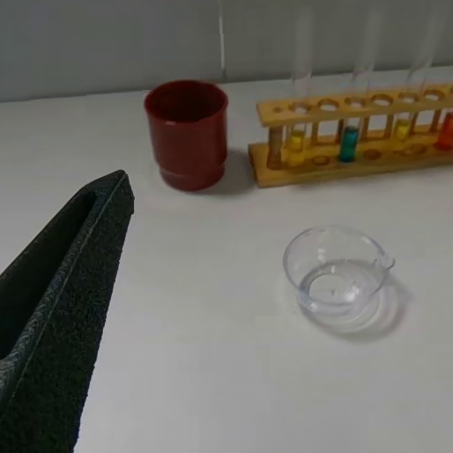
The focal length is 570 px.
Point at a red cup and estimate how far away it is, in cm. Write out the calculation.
Position in the image: (184, 102)
Edges: (186, 80), (186, 190)
Size in the image = 190 - 80 = 110 px
Real size: about 11.4 cm
Distance from the camera = focal length * real size / size in the image = 570 * 11.4 / 110 = 59.1 cm
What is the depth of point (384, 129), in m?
0.63
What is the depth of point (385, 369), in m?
0.44
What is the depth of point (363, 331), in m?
0.47
